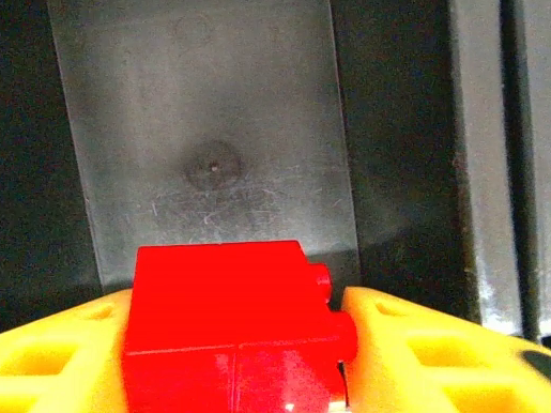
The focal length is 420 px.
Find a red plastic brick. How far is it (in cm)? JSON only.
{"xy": [225, 317], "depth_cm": 7.8}
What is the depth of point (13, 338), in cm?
7.1
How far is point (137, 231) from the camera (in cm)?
15.6
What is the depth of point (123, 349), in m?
0.075
